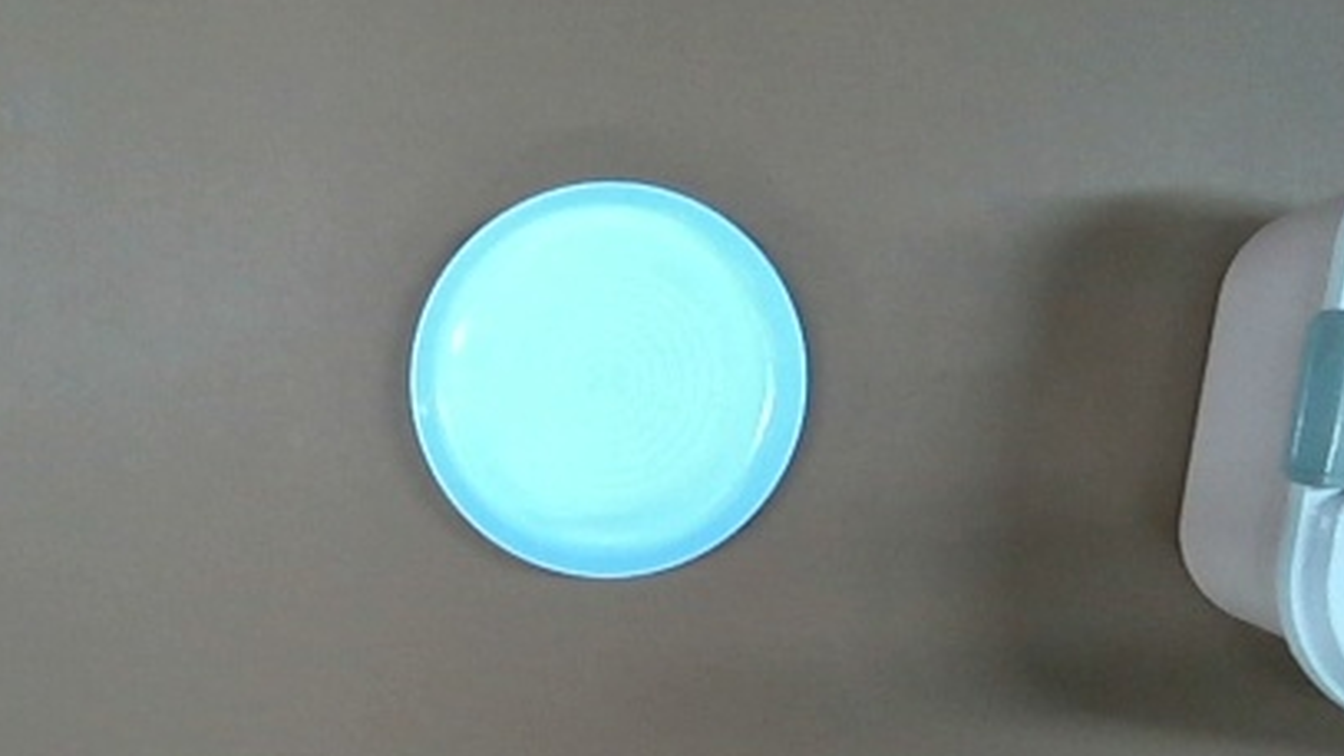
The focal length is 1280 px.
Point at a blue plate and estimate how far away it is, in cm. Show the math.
Position in the image: (612, 348)
Edges: (411, 379), (804, 379)
Size in pixels = 804 - 411 = 393 px
Physical size ≈ 18.5 cm
Distance from the camera = focal length × physical size / size in pixels = 1280 × 18.5 / 393 = 60.3 cm
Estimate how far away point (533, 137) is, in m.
0.61
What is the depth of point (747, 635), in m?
0.63
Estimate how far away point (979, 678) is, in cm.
62.6
